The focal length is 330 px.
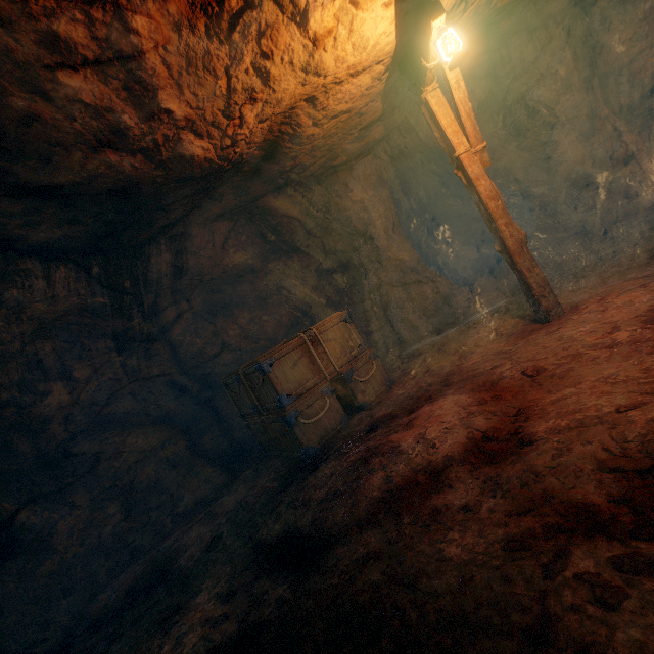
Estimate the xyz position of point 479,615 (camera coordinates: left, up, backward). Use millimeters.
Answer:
(-766, -1448, -1641)

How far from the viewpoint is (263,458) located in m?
6.27

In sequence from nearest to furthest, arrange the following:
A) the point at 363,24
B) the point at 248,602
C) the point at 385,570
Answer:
the point at 385,570 < the point at 248,602 < the point at 363,24

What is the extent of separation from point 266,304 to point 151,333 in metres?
3.13

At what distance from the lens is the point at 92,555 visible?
4.84 meters

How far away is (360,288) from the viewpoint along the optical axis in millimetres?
9922

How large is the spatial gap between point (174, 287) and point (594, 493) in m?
8.43

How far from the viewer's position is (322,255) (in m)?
9.84

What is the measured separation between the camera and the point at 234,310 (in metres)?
9.16

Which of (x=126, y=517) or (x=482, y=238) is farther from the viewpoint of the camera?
(x=482, y=238)

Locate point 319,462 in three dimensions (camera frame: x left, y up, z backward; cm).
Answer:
(11, -190, -460)

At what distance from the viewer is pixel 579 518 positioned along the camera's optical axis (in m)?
1.91

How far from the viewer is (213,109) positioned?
3.93 meters

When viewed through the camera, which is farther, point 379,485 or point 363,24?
point 363,24

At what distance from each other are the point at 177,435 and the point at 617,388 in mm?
6738

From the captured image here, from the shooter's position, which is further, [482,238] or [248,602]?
[482,238]

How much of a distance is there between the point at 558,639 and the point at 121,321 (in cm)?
794

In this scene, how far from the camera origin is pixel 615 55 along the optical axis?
8.61 m

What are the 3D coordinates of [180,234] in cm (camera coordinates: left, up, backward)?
(343, 216, -765)

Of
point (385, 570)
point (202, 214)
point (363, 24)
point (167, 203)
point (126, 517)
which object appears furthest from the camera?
point (202, 214)

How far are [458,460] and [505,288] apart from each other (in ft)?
24.1

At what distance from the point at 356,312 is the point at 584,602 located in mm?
8778

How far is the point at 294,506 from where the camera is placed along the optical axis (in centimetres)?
369
